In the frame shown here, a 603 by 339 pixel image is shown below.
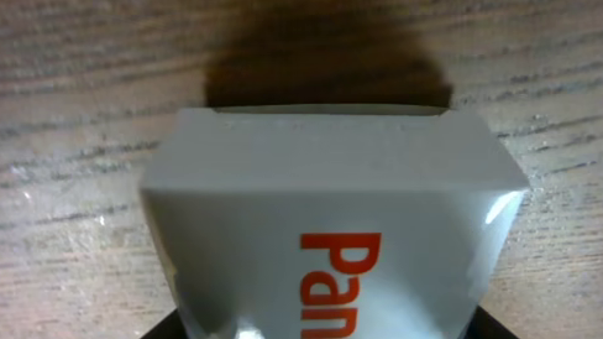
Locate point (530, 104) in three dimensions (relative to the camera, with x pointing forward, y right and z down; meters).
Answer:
(0.075, 0.045, -0.013)

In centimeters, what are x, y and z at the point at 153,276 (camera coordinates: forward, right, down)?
(10.1, -3.6, 2.6)

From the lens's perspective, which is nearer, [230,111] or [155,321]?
[230,111]

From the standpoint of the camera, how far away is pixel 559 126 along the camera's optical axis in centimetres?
7.8

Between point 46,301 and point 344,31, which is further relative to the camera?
point 46,301

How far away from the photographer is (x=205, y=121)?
65mm

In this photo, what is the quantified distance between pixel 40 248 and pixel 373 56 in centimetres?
8.5

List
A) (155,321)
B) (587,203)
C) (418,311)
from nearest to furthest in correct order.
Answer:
1. (418,311)
2. (587,203)
3. (155,321)

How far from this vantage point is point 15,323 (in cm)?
11.0

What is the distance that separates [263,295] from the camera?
0.203 ft

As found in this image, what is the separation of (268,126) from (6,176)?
2.29 inches

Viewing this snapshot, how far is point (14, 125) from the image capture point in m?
0.078

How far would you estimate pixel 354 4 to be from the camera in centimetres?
6.5

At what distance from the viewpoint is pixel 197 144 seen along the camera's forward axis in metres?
0.060

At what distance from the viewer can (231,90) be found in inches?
2.91

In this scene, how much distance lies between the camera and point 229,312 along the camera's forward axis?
6.4 centimetres

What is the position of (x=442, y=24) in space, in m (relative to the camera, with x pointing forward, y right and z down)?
(0.067, 0.024, -0.025)

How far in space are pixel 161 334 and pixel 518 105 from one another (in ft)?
0.254

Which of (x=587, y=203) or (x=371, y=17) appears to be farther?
(x=587, y=203)

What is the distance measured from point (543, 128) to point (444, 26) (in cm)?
3.2

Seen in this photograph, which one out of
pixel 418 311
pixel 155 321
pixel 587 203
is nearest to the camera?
pixel 418 311

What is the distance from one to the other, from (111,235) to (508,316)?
108mm

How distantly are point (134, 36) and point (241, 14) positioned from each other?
0.019 metres
